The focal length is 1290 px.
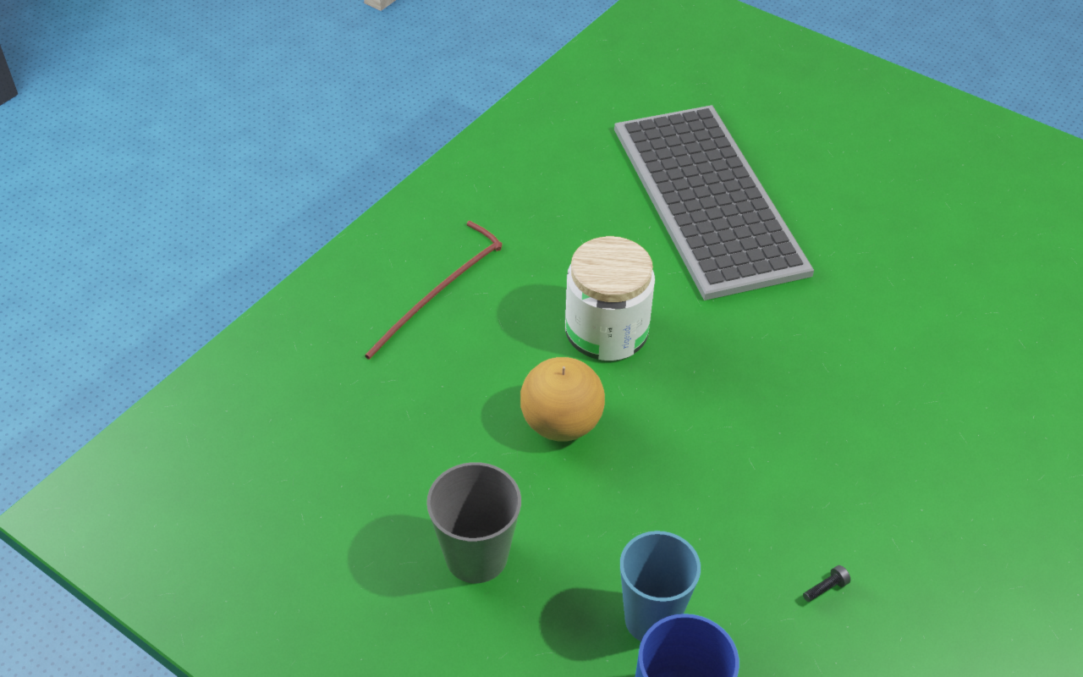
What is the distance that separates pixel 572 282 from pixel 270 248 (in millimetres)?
1139

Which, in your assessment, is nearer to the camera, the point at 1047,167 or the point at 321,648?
the point at 321,648

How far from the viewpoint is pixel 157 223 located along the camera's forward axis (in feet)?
7.711

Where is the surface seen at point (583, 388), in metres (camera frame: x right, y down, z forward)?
(0.040, 0.048, 1.235)

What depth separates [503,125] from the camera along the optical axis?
1.603m

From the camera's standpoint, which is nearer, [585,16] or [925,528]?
[925,528]

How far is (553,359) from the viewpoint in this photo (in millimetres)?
1262

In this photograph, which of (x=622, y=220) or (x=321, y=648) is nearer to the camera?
(x=321, y=648)

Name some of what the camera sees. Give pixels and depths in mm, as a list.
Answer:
- keyboard (711, 203): 1489 mm
- cup (475, 514): 1194 mm

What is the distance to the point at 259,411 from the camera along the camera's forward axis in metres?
1.301

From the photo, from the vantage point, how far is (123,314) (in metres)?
2.203

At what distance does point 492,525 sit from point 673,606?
20.6 cm

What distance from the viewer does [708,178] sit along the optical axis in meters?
1.518

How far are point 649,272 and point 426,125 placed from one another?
1344 millimetres

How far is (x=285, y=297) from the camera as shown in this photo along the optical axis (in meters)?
1.405

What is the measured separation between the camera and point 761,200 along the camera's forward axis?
1.494 meters

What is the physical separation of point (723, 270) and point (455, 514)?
436mm

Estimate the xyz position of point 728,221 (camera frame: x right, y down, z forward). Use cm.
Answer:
(21.4, -13.4, 147.1)
